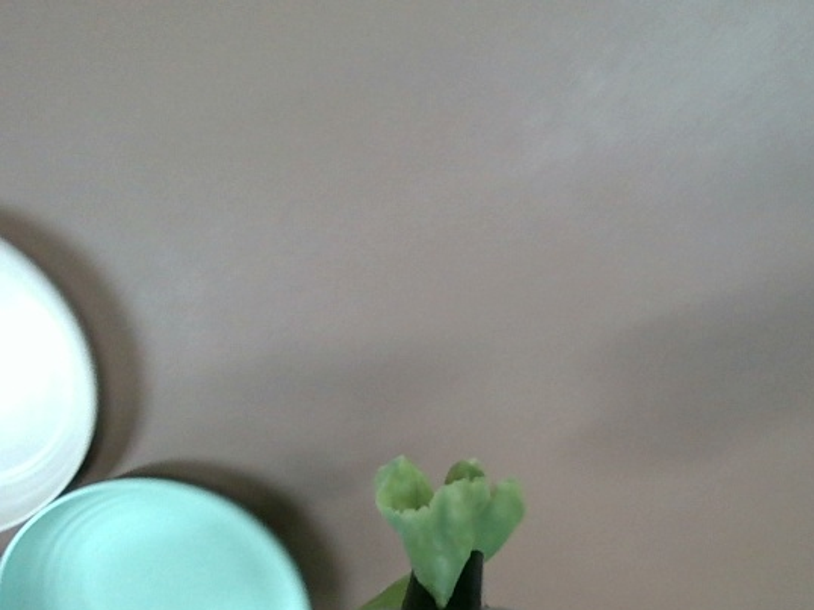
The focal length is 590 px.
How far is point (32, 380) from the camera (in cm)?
34.0
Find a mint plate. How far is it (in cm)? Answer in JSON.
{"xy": [153, 591], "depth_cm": 37.8}
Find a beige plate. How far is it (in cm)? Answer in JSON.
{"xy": [32, 394], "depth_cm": 34.1}
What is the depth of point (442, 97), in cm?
32.2
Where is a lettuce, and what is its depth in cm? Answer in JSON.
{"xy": [450, 524], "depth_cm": 14.8}
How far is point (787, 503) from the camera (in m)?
0.376
